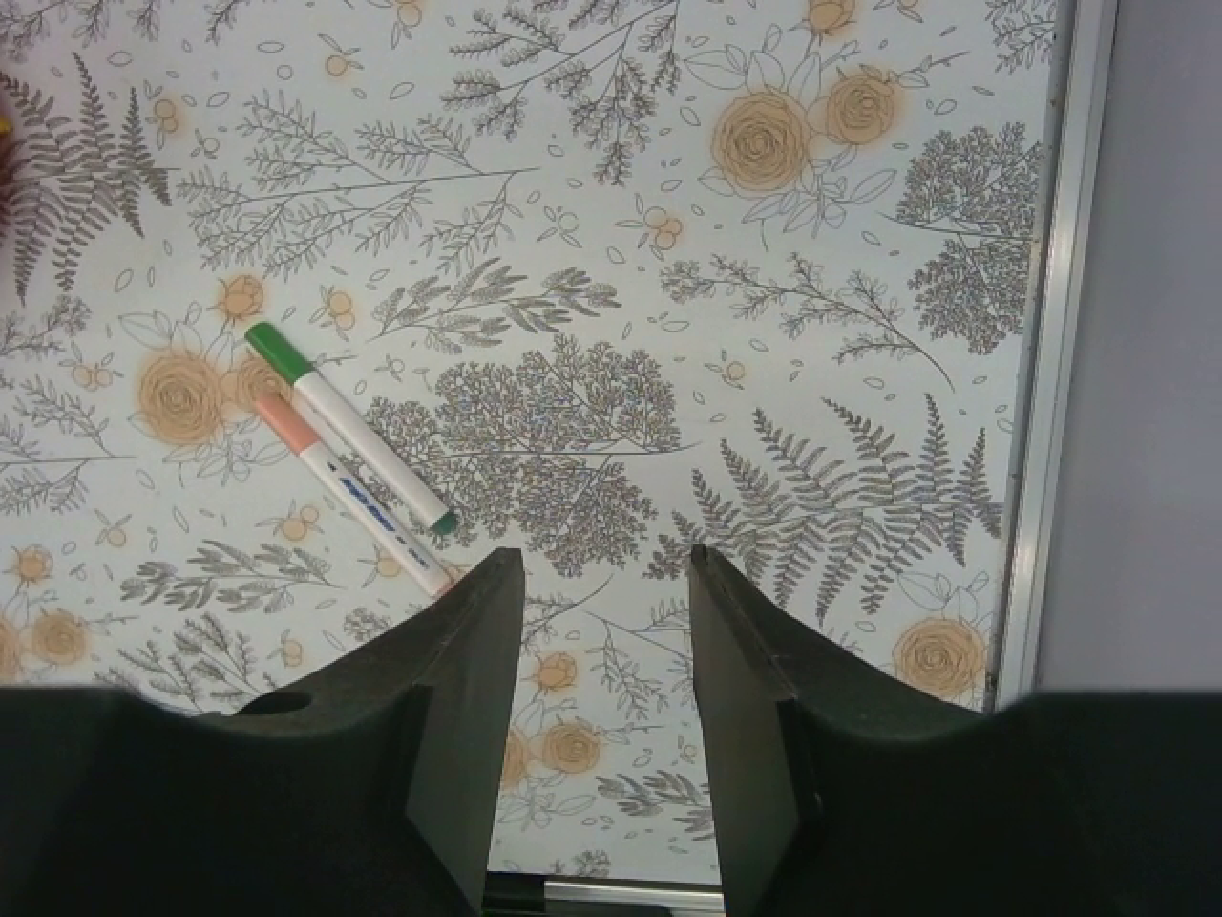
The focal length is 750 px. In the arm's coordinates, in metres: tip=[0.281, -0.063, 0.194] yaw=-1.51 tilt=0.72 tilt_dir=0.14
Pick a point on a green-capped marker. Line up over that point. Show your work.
Green-capped marker: at (308, 383)
Where the gripper would land: (638, 446)
Gap right in the picture ≈ -0.144 m
Gap up in the picture ≈ 0.028 m
Picture right, in the arm's axes = (cos(yaw), sin(yaw)) = (cos(-1.51), sin(-1.51)) = (0.061, -0.998)
Picture up, in the arm's axes = (-sin(yaw), cos(yaw)) = (0.998, 0.061)
Move = gap right × picture right + gap up × picture up = -0.144 × (0.061, -0.998) + 0.028 × (0.998, 0.061) = (0.019, 0.145) m
Goal = tip + move = (0.281, -0.063) + (0.019, 0.145) = (0.300, 0.082) m
Distance to move = √(0.019² + 0.145²) = 0.146 m
Lined up before the move (within 0.02 m)? 0.146 ≥ 0.02, so no
